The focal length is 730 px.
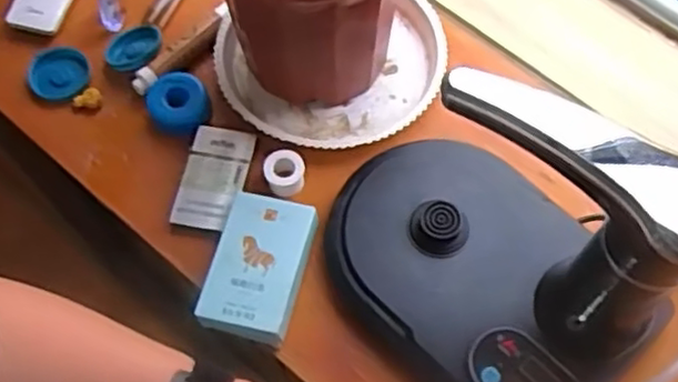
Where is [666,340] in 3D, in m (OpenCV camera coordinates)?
(0.267, 0.121, 0.569)

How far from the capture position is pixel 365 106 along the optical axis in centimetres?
69.6

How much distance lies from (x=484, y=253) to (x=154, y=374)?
0.911 feet

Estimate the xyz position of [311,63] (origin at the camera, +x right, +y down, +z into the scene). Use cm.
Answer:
(-2.3, -11.4, 69.2)

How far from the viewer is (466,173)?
2.056ft

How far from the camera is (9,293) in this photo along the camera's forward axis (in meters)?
0.439

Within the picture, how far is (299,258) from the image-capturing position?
1.969 ft

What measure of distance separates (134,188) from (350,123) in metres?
0.202

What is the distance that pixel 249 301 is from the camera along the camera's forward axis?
1.923ft

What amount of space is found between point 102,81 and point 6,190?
3.372ft

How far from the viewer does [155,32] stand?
718 mm

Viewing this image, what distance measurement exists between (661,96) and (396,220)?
29.0cm

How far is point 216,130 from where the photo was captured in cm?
67.9

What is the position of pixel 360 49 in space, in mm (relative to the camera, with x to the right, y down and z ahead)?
(21, -124, 677)

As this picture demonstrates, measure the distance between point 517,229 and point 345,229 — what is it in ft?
0.468

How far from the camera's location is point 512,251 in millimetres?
589

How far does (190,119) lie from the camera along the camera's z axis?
68.3 centimetres
